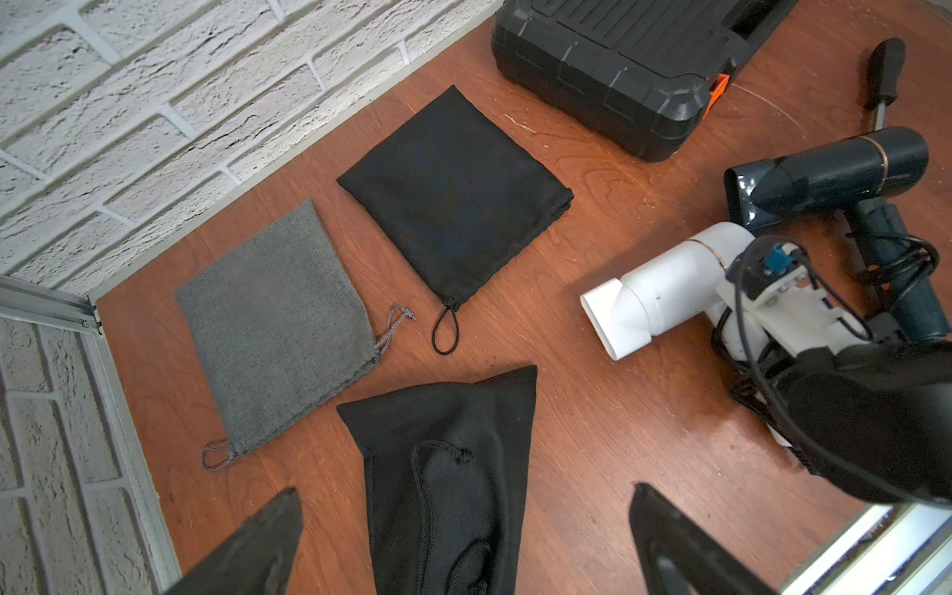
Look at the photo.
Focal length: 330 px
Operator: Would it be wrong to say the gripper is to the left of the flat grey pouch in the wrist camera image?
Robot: yes
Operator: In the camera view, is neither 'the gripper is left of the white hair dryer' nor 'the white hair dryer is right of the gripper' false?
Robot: yes
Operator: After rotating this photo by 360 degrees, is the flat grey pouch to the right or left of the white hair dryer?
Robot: left
